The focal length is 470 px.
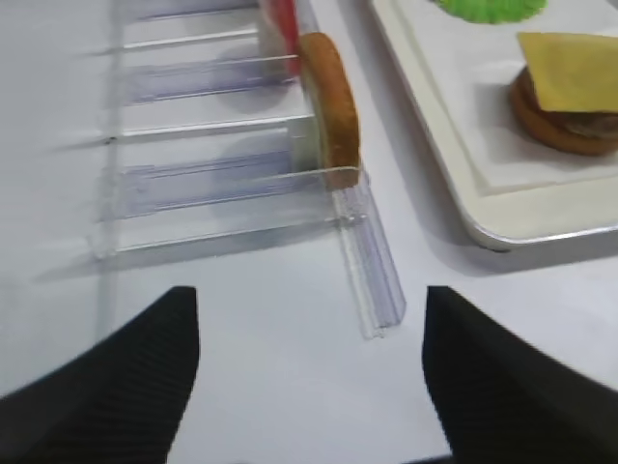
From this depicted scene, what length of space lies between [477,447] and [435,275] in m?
0.217

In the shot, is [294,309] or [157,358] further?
[294,309]

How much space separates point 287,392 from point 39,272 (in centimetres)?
17.6

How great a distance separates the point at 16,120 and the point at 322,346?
11.79 inches

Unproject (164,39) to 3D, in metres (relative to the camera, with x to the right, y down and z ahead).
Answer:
(-0.132, -0.154, 0.432)

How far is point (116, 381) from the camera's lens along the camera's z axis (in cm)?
7.4

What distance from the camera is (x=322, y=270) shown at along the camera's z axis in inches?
11.86

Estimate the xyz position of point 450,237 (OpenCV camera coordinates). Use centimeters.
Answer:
(9.3, 1.8, 31.5)

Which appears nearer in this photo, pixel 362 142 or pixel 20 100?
pixel 362 142

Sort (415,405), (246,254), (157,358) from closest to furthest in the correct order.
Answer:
(157,358) → (415,405) → (246,254)

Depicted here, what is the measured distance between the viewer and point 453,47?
0.418 meters

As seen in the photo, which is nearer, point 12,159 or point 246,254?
point 246,254

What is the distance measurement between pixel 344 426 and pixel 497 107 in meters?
0.267

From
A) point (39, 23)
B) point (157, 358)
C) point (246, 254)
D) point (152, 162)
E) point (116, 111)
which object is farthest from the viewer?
point (39, 23)

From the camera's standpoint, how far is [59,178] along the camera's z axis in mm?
344

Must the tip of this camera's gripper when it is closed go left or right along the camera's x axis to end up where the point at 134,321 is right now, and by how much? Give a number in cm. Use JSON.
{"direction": "left", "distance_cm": 3.7}

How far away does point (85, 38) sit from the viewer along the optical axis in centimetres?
43.2

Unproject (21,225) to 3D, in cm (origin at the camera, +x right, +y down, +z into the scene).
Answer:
(-19.5, 1.1, 32.2)

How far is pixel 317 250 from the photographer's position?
0.309 m

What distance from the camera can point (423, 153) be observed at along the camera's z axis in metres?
0.357

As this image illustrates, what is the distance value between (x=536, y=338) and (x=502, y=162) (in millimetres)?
130

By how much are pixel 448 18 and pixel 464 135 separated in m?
0.144

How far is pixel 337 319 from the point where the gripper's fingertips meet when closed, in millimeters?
167

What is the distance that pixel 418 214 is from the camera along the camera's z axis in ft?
1.067

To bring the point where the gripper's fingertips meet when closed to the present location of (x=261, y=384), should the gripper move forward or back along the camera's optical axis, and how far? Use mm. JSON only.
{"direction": "forward", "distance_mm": 142}

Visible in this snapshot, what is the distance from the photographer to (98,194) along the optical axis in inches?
13.21

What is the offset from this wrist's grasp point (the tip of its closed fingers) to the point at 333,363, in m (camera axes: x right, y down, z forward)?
(0.012, 0.059, 0.147)
